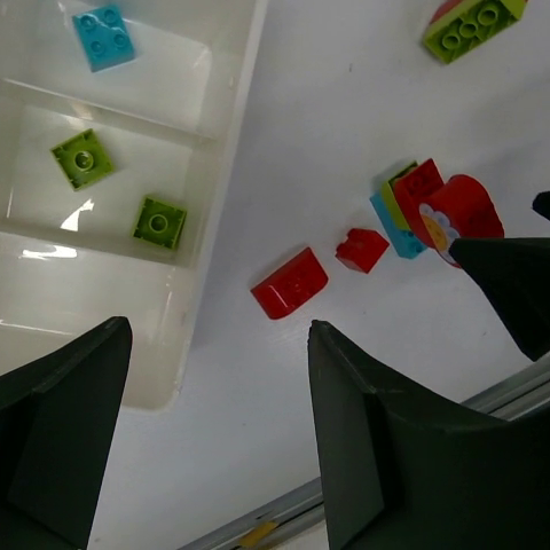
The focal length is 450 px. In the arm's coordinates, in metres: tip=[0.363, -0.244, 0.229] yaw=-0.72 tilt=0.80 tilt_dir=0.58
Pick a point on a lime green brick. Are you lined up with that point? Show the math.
Lime green brick: pixel (159, 224)
Spot straight below the gripper: (151, 268)
Offset right in the picture ≈ 0.005 m
Offset up in the picture ≈ 0.035 m
Picture right, in the arm's axes = (cos(yaw), sin(yaw)) = (cos(-0.72), sin(-0.72)) = (0.752, -0.659)
Picture up, in the arm's axes = (-sin(yaw), cos(yaw)) = (0.659, 0.752)
Move = offset right · picture right + offset up · picture up = 0.005 · (0.752, -0.659) + 0.035 · (0.659, 0.752) = (0.027, 0.023) m
Target = tip + move = (0.363, -0.244) + (0.027, 0.023) = (0.390, -0.221) m
Length of the move = √(0.027² + 0.023²) = 0.035 m
Lined up (within 0.02 m)? 0.035 ≥ 0.02, so no
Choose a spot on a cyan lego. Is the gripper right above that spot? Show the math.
Cyan lego: pixel (101, 29)
Spot straight below the gripper: (151, 268)
Offset right in the picture ≈ -0.034 m
Offset up in the picture ≈ 0.163 m
Picture right, in the arm's axes = (cos(yaw), sin(yaw)) = (cos(-0.72), sin(-0.72)) = (0.752, -0.659)
Picture up, in the arm's axes = (-sin(yaw), cos(yaw)) = (0.659, 0.752)
Move = offset right · picture right + offset up · picture up = -0.034 · (0.752, -0.659) + 0.163 · (0.659, 0.752) = (0.082, 0.145) m
Target = tip + move = (0.363, -0.244) + (0.082, 0.145) = (0.445, -0.099) m
Length of the move = √(0.082² + 0.145²) = 0.167 m
Lined up (within 0.02 m)? 0.167 ≥ 0.02, so no
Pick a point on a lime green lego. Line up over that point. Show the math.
Lime green lego: pixel (473, 22)
Spot straight below the gripper: (151, 268)
Offset right in the picture ≈ 0.238 m
Offset up in the picture ≈ 0.189 m
Picture right, in the arm's axes = (cos(yaw), sin(yaw)) = (cos(-0.72), sin(-0.72)) = (0.752, -0.659)
Picture up, in the arm's axes = (-sin(yaw), cos(yaw)) = (0.659, 0.752)
Move = offset right · picture right + offset up · picture up = 0.238 · (0.752, -0.659) + 0.189 · (0.659, 0.752) = (0.304, -0.015) m
Target = tip + move = (0.363, -0.244) + (0.304, -0.015) = (0.667, -0.259) m
Length of the move = √(0.304² + (-0.015)²) = 0.304 m
Already lined up (within 0.02 m)? 0.304 ≥ 0.02, so no
